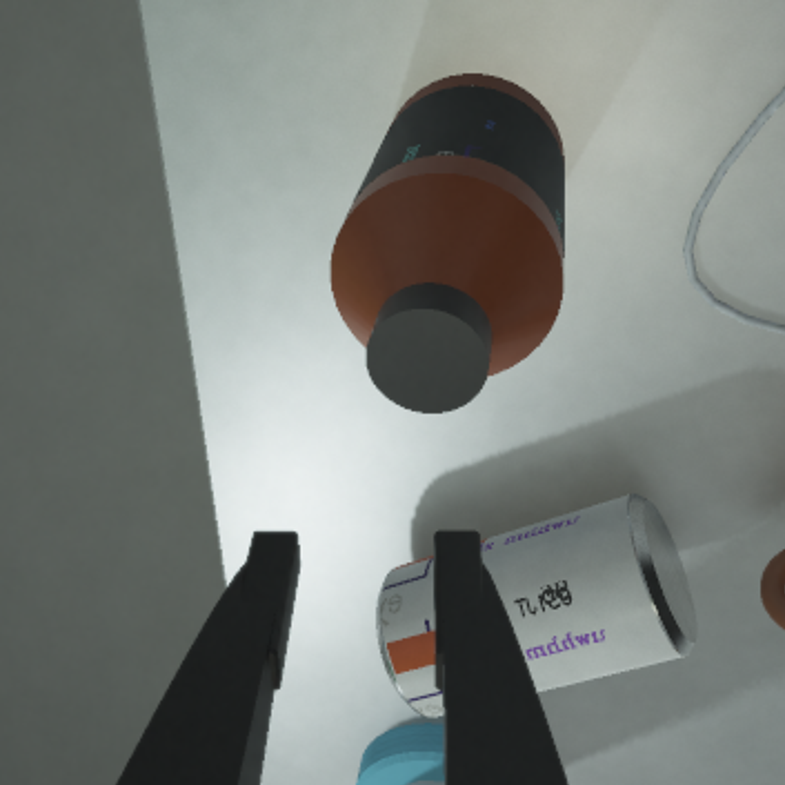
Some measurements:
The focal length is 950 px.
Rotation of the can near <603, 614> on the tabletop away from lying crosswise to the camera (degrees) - 29 deg
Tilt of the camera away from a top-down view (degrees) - 36 deg
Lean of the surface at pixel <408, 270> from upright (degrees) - 36 deg
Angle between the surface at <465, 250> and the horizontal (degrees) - 54 deg
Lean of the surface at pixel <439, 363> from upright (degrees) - 90 deg
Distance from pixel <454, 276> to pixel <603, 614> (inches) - 7.3 inches
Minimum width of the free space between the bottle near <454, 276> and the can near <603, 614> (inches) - 4.5 inches
